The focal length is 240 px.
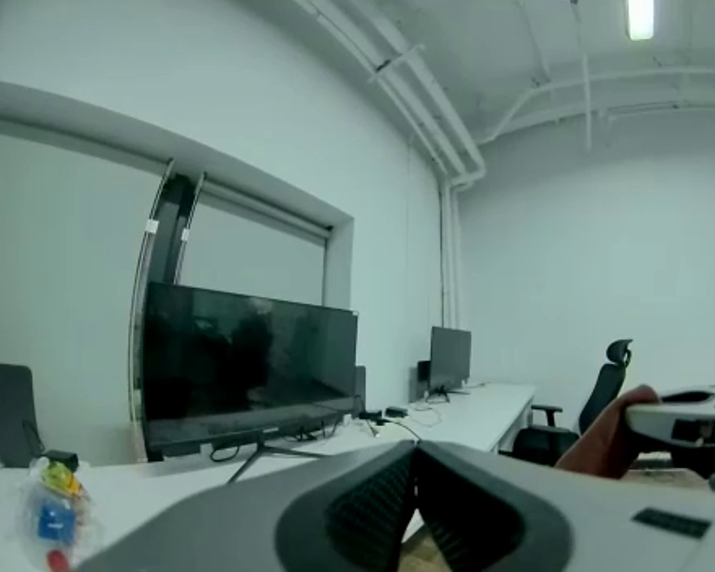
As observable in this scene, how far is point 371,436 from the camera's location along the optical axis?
817mm

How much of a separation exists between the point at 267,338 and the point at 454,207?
2.260m

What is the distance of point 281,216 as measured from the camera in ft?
4.050

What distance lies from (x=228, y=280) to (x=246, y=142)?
56.2 cm

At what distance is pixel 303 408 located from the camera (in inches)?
27.07

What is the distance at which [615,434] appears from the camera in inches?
4.76

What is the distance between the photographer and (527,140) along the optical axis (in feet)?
6.938

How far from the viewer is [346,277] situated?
127.2 cm

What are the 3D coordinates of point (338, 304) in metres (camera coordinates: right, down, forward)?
(-0.097, 0.094, 1.271)

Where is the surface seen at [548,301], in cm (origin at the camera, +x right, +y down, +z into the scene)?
(162.0, 9.0, 169.8)

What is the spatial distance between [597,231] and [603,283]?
48.5cm

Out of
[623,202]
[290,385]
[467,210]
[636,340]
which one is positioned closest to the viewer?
[290,385]

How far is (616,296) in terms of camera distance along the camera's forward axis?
1.307 metres

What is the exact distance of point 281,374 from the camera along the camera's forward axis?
66.4 centimetres

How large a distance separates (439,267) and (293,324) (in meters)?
1.664

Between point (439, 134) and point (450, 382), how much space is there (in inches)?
75.70

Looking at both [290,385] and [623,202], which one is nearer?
[290,385]

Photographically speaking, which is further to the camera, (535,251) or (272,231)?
(535,251)

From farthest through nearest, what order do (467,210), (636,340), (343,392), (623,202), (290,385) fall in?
1. (467,210)
2. (623,202)
3. (636,340)
4. (343,392)
5. (290,385)

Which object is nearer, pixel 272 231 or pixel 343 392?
pixel 343 392

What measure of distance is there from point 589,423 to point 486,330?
3.853ft

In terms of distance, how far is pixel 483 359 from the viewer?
6.480 ft

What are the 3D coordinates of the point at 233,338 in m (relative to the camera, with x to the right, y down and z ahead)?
(-0.312, 0.123, 0.595)
